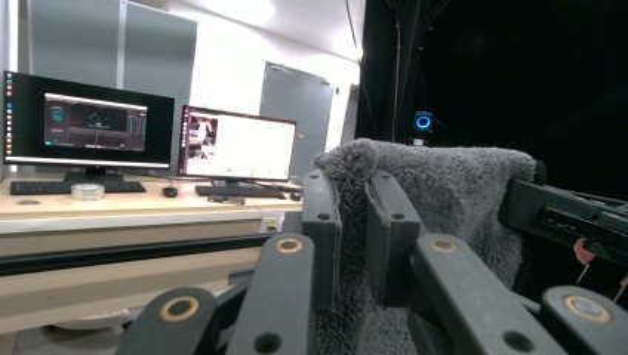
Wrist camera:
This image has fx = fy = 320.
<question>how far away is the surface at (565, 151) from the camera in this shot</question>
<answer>The camera is 1038 millimeters from the surface at (565, 151).</answer>
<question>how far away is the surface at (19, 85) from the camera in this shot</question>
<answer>The camera is 1246 millimeters from the surface at (19, 85).</answer>
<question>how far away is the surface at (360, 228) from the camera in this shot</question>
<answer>The camera is 103 millimeters from the surface at (360, 228).</answer>
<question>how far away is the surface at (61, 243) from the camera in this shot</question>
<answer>The camera is 1058 millimeters from the surface at (61, 243).</answer>
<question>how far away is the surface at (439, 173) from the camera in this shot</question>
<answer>The camera is 126 millimeters from the surface at (439, 173).</answer>
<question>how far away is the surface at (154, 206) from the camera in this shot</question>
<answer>The camera is 1258 millimeters from the surface at (154, 206).</answer>
